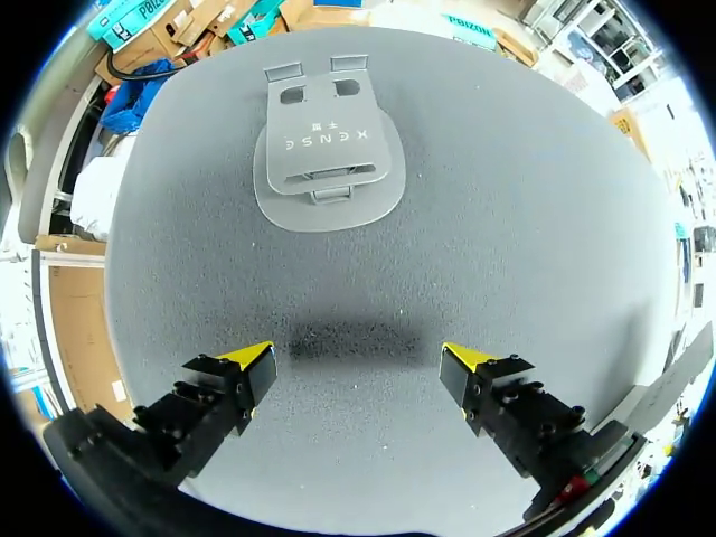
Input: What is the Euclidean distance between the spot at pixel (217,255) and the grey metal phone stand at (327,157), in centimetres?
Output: It comes to 7.8 cm.
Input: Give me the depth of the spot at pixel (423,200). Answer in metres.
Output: 0.120 m from the camera.
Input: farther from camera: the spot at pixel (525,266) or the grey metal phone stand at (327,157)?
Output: The spot at pixel (525,266).
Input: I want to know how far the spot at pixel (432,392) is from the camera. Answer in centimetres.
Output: Its depth is about 11.6 cm.
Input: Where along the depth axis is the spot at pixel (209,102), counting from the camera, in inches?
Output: Looks like 4.6 in.
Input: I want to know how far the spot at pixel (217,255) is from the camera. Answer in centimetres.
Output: 11.2 cm, roughly.
